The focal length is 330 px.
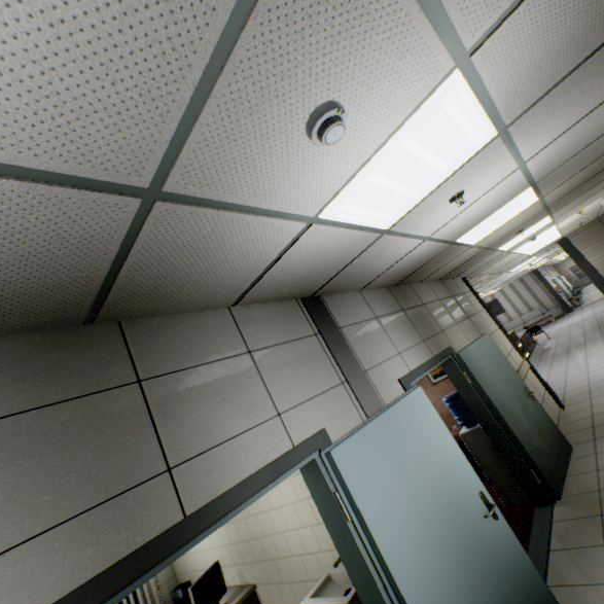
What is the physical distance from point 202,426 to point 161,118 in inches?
61.9

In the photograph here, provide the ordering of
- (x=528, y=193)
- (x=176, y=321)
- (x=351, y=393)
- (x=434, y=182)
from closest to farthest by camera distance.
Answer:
(x=176, y=321) < (x=434, y=182) < (x=351, y=393) < (x=528, y=193)

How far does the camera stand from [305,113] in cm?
124

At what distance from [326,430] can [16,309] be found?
6.63 feet

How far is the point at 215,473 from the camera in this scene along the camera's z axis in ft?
5.89

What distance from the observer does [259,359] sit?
2.45 m

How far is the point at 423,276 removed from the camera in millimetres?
5292

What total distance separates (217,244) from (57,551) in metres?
1.43

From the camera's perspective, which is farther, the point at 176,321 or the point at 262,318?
the point at 262,318

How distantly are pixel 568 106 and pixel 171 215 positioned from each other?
2.81 metres

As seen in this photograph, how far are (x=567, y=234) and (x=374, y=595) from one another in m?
13.0

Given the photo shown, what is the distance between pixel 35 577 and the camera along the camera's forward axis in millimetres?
1184

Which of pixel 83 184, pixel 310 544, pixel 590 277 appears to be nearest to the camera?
pixel 83 184

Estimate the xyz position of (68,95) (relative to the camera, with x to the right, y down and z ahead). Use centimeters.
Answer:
(-59, -52, 81)

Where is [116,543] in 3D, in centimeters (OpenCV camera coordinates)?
(-78, 102, 138)

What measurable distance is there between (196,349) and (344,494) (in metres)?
1.38

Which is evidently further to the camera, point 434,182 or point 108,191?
point 434,182

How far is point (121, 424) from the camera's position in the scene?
5.35ft

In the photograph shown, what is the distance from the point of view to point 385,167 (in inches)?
73.2

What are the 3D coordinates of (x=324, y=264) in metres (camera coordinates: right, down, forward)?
(0.18, -0.31, 2.73)

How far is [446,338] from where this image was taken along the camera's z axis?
5.07m

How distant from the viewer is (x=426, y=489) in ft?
8.52

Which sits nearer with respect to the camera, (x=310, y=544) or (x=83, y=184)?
(x=83, y=184)
